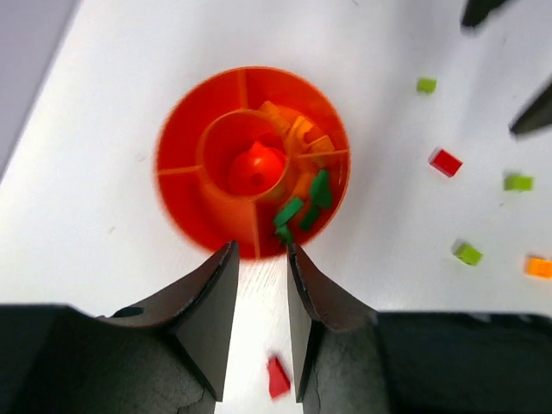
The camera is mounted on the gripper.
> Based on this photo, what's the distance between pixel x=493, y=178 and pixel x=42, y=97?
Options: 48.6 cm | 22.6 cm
48.6 cm
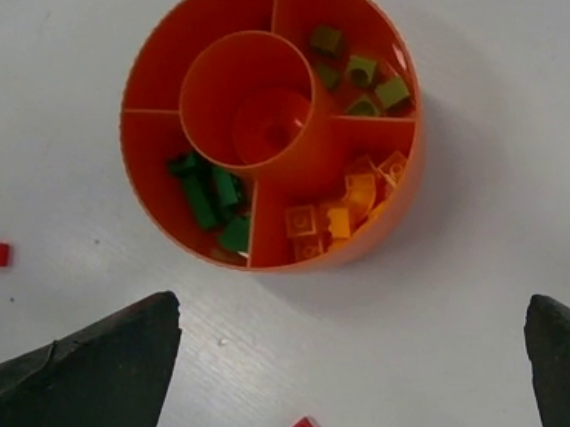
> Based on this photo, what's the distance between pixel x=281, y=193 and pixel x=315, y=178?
1.9 cm
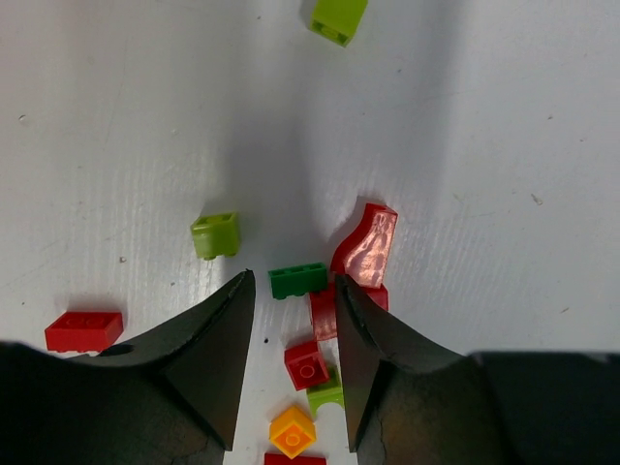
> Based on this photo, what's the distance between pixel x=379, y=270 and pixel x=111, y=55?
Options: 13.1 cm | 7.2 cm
13.1 cm
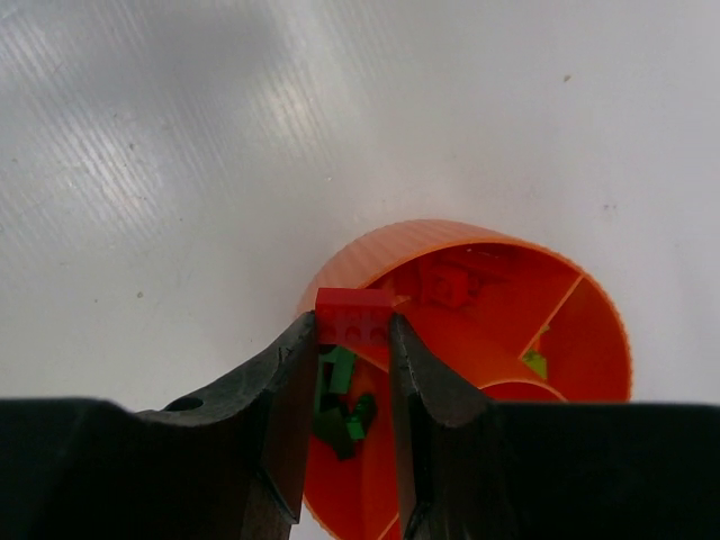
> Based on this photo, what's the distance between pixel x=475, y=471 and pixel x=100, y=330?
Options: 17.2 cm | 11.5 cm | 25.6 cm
25.6 cm
